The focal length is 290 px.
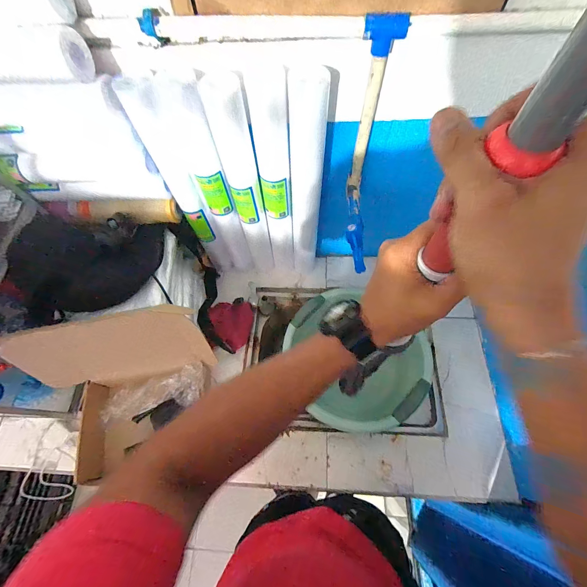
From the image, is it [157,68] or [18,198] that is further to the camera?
[18,198]

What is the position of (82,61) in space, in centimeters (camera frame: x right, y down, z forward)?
(-28.4, -31.3, 39.5)

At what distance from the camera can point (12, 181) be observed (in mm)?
563

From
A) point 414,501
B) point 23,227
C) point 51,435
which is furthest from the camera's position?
point 414,501

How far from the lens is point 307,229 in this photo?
0.695 meters

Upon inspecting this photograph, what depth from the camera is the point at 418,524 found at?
1196 millimetres

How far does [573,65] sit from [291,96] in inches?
15.78

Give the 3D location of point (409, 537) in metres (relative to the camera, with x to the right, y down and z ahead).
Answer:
(0.475, 1.003, 1.204)

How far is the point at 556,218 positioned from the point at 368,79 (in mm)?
406

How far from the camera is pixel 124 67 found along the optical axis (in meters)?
0.446

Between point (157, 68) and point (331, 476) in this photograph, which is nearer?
point (157, 68)

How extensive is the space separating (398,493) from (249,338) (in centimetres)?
48.3

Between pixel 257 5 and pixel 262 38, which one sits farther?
pixel 262 38

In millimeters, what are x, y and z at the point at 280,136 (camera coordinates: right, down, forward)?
(-22, -267, 498)

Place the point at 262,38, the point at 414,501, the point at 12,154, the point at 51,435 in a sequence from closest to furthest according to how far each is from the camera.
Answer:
the point at 262,38 → the point at 12,154 → the point at 51,435 → the point at 414,501

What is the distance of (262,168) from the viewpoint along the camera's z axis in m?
0.555

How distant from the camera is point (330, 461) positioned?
65.3 cm

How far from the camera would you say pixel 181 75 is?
42.4 cm

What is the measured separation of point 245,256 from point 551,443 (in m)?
0.725

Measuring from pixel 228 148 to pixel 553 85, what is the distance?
0.457 metres

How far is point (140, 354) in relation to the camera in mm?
677

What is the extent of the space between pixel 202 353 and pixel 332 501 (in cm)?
41.1

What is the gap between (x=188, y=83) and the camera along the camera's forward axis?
0.422 meters
